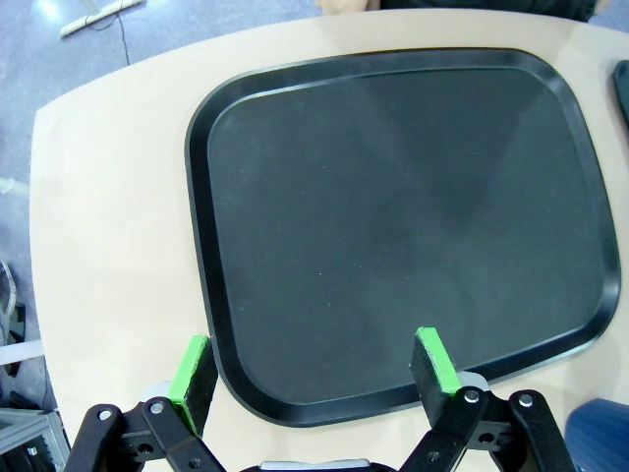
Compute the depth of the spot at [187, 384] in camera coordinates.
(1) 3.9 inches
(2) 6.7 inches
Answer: (1) 3.9 inches
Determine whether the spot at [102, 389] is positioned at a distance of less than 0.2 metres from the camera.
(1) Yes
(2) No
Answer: (2) No
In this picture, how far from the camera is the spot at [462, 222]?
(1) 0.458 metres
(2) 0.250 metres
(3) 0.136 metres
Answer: (2) 0.250 metres
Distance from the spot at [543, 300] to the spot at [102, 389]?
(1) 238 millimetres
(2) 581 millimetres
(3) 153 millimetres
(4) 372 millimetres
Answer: (4) 372 millimetres
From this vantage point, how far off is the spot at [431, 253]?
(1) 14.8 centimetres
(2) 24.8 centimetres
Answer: (2) 24.8 centimetres
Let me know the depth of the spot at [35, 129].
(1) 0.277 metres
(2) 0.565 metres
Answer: (1) 0.277 metres
